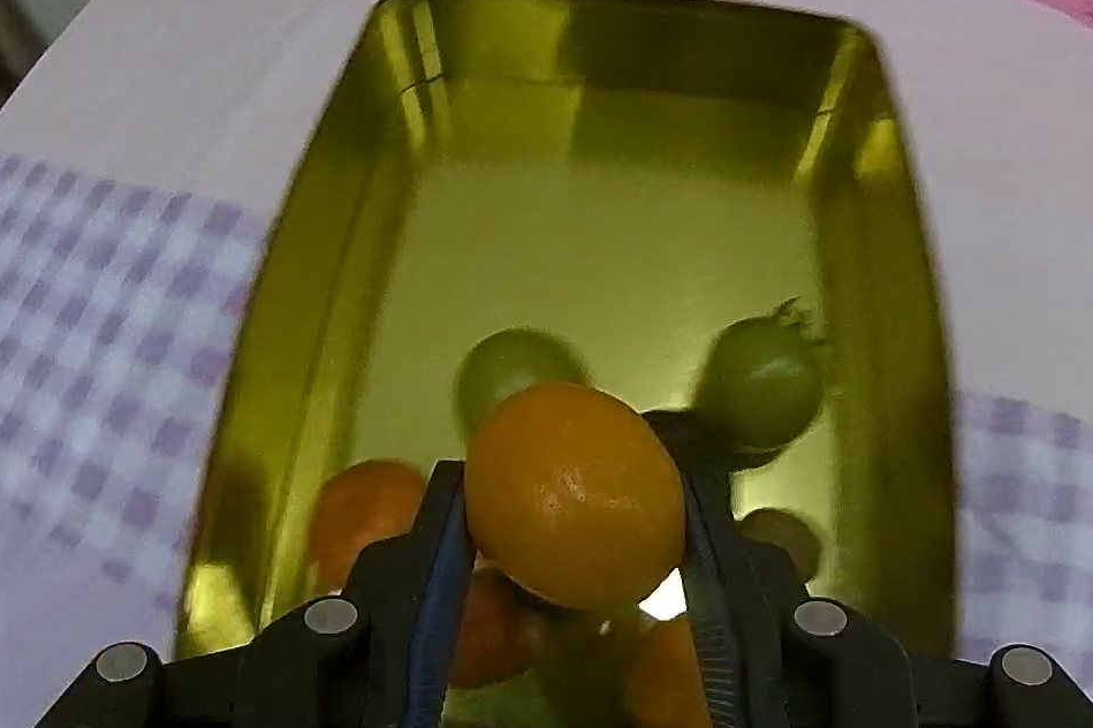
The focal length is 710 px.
Input: The orange tomato at (570, 485) — how wide is it in reality? Reply in plain English.
Output: Edge to edge, the orange tomato at (570, 485) spans 1.3 in.
Input: What's the range from the camera to the orange tomato at (570, 485)? Reply in plain English.
Output: In this image, the depth of the orange tomato at (570, 485) is roughly 4.0 in.
